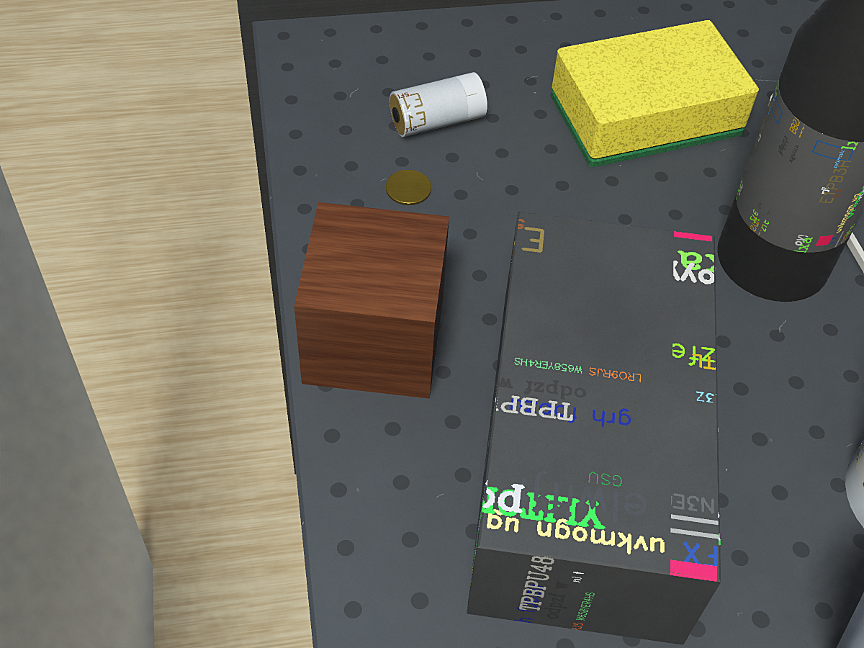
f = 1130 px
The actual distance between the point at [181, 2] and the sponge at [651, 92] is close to fifty-seven inches.
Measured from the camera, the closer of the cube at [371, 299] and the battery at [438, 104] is the cube.
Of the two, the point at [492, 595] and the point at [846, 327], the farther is the point at [846, 327].
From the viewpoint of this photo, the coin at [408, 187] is twenty-four inches away.
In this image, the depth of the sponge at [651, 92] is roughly twenty-five inches.
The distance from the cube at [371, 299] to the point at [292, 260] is four inches.
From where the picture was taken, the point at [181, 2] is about seventy-five inches away.
